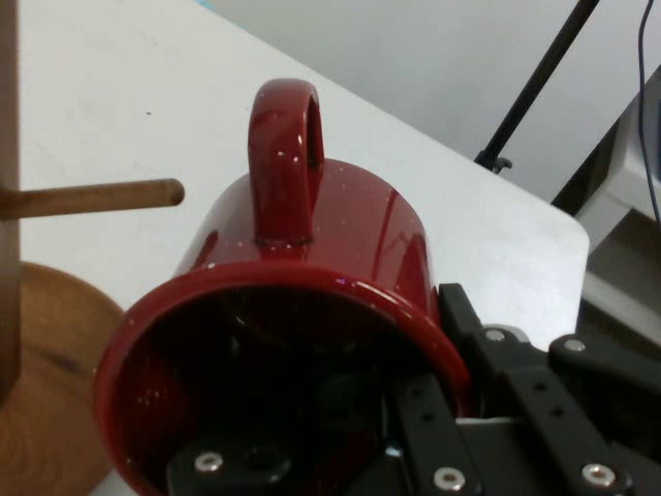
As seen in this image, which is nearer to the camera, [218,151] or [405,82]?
[218,151]

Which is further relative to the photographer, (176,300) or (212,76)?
(212,76)

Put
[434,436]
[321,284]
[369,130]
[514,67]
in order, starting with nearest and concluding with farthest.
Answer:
[434,436] → [321,284] → [369,130] → [514,67]

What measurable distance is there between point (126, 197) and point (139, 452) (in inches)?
3.40

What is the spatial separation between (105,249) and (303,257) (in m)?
0.31

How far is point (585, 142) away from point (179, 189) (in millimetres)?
862

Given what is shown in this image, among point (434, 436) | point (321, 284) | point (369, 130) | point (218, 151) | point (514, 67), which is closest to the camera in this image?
point (434, 436)

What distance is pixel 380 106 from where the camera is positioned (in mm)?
1011

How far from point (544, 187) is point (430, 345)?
3.074ft

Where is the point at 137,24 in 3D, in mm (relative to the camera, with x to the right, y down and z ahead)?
(-188, -217, 613)

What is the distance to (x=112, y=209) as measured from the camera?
0.689 feet

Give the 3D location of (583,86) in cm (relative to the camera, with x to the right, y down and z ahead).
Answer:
(35.4, -22.7, 88.8)

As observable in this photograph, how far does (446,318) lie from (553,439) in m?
0.07

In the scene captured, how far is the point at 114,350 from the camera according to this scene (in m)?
0.14

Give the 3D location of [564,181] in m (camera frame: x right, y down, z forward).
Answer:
(0.368, -0.104, 0.992)

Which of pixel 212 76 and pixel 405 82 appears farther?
pixel 405 82

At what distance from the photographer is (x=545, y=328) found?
509 millimetres

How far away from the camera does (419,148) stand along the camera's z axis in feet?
2.09

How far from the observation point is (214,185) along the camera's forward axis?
1.598 feet

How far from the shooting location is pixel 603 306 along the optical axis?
1195 millimetres

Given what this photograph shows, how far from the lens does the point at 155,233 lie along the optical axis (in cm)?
43.4

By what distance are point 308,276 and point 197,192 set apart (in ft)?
1.19

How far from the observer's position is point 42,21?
1.833 ft
